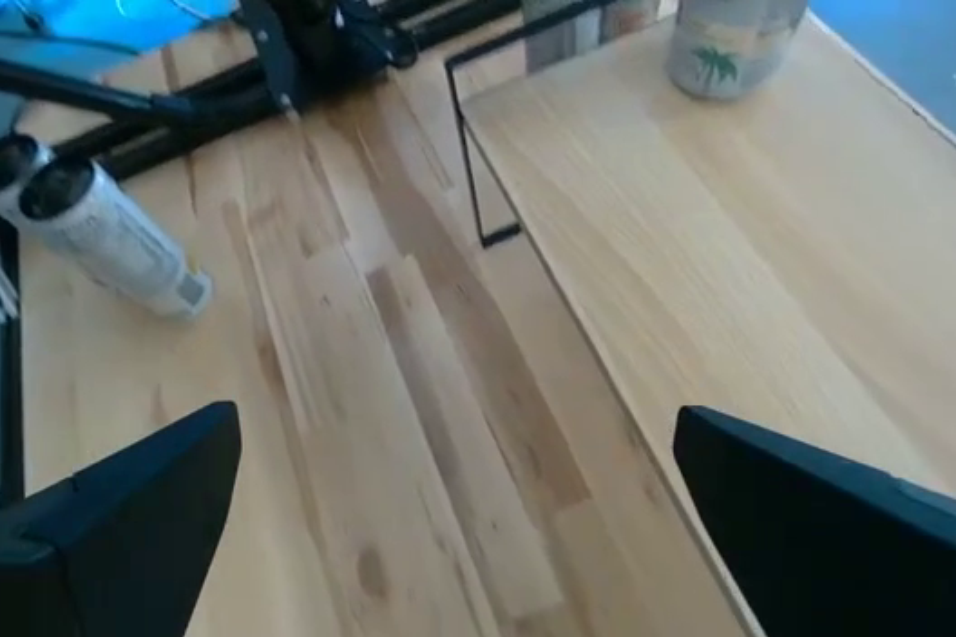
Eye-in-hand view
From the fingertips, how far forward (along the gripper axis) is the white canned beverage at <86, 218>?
11.1 in more.

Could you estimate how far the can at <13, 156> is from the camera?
That's 15.7 in.

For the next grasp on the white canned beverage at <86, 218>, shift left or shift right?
Pretty sure it's left.

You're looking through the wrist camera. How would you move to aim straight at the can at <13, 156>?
11.4 in left and 0.9 in up, then it's aligned.

